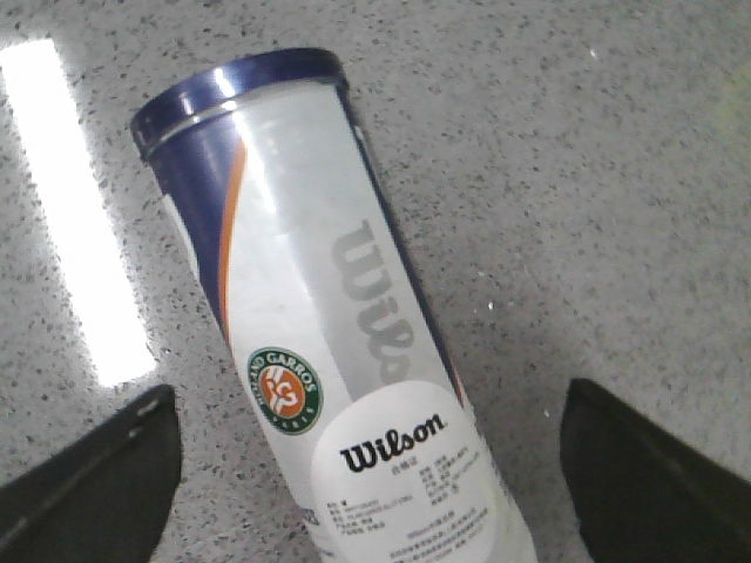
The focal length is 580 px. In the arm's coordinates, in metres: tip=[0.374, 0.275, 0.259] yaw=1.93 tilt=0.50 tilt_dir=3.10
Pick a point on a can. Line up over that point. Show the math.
Can: at (251, 146)
Going straight down, the gripper lands at: (339, 390)
Error right in the image ≈ -0.027 m
Error up in the image ≈ 0.076 m
Image right, in the arm's axes = (cos(yaw), sin(yaw)) = (cos(1.93), sin(1.93)) = (-0.352, 0.936)
Image up, in the arm's axes = (-sin(yaw), cos(yaw)) = (-0.936, -0.352)
Move = error right × image right + error up × image up = -0.027 × (-0.352, 0.936) + 0.076 × (-0.936, -0.352) = (-0.062, -0.052) m
Target = tip + move = (0.374, 0.275) + (-0.062, -0.052) = (0.312, 0.223) m
Distance to move = √((-0.062)² + (-0.052)²) = 0.081 m
Lined up before the move (within 0.02 m)? 0.081 ≥ 0.02, so no
